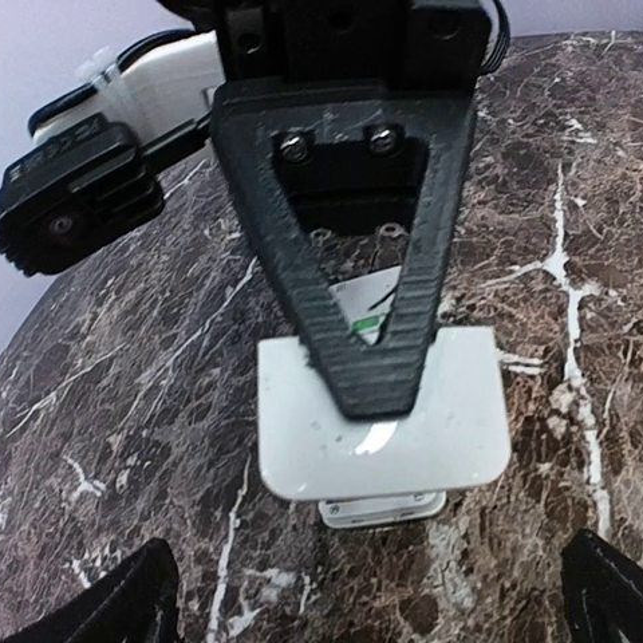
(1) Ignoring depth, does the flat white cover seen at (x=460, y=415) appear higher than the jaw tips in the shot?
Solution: Yes.
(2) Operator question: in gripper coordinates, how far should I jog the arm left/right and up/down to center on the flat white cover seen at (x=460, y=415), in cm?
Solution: Shift 1.8 cm right and 3.1 cm up.
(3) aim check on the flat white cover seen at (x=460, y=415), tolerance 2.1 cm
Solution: no
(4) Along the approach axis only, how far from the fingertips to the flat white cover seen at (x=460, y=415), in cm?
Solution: Around 1.6 cm forward.
